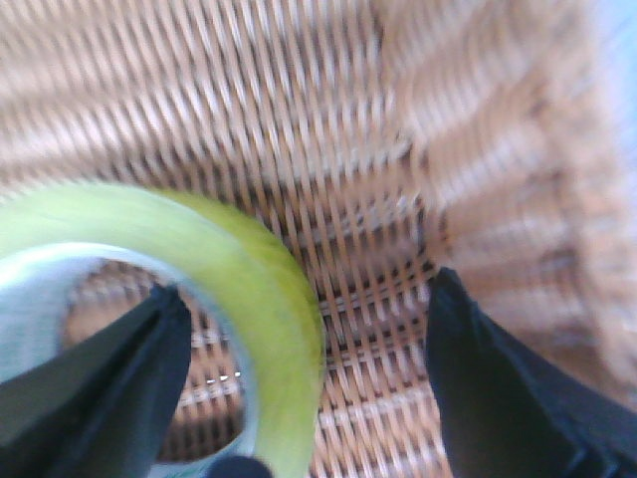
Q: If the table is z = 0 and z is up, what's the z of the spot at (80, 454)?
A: about 11.2 centimeters
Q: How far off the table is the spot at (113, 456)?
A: about 10.3 centimeters
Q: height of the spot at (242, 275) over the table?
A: about 5.1 centimeters
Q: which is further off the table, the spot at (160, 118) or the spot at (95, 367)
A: the spot at (95, 367)
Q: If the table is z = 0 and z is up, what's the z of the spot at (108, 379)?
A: about 10.5 centimeters
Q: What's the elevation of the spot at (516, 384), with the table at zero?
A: about 10.0 centimeters
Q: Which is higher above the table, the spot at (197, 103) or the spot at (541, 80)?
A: the spot at (541, 80)
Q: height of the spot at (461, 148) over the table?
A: about 2.4 centimeters
